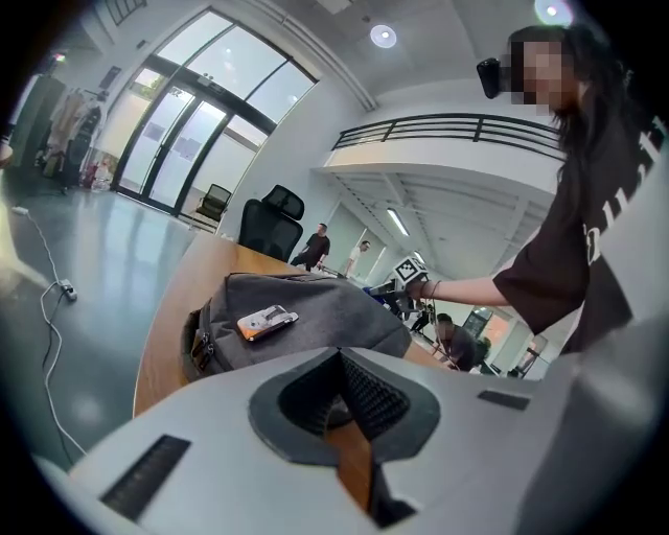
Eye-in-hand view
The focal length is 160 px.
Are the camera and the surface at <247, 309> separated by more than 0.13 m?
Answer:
Yes
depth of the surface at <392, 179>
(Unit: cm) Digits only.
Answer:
235.5
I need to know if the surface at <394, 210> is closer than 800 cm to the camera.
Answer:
Yes
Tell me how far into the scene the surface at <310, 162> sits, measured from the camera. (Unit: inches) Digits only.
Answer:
128.5
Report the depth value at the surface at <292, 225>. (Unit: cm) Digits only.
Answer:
123.4
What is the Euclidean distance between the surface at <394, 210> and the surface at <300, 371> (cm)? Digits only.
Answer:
351.6
